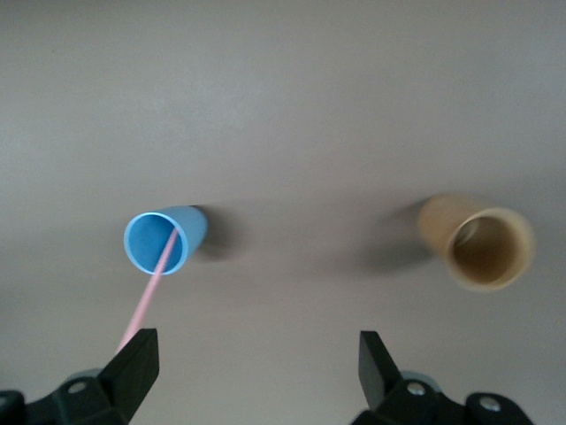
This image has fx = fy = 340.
<question>how far away is point (370, 364) from the camera in this shot</question>
<answer>Approx. 5.1 inches.</answer>
<question>What is the distance between the camera and point (322, 88)?</question>
<answer>Approx. 17.6 inches.</answer>
<question>Of the two, the blue cup at pixel (164, 239) and the orange-brown cup at pixel (480, 247), which one is farther back?</question>
<answer>The blue cup.</answer>
<question>Which one is closer up, point (283, 378) or point (329, 177)?</question>
<answer>Point (329, 177).</answer>
<question>what is distance of point (455, 15) to the camera</question>
<answer>Approx. 16.1 inches.</answer>
<question>Quick sanity check: point (276, 139) more than 9.7 inches out from the camera? (yes/no)</question>
<answer>Yes.</answer>
<question>Find the distance between the orange-brown cup at pixel (480, 247) and the blue cup at pixel (164, 239).</question>
<answer>Approx. 16.4 inches.</answer>
<question>How far back from the lens is point (534, 190)?</question>
<answer>Approx. 17.2 inches.</answer>
